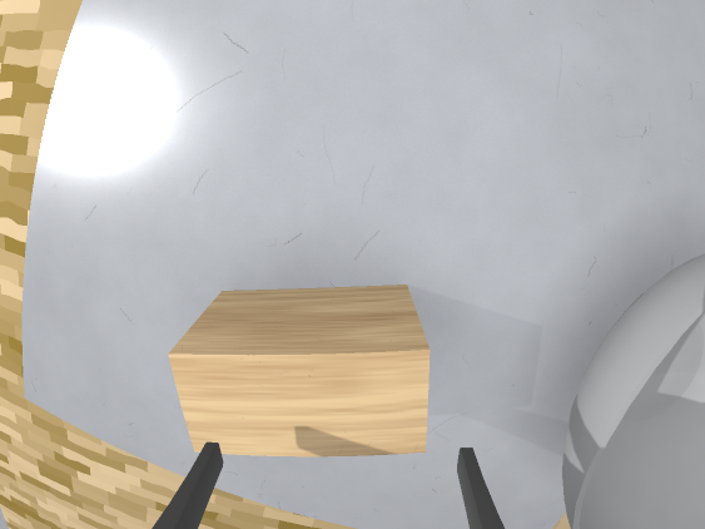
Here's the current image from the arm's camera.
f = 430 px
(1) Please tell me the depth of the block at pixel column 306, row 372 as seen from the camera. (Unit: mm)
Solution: Roughly 131mm.
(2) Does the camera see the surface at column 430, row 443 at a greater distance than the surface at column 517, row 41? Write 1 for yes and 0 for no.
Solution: 1
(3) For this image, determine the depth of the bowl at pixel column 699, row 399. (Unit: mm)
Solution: Its depth is about 201mm.
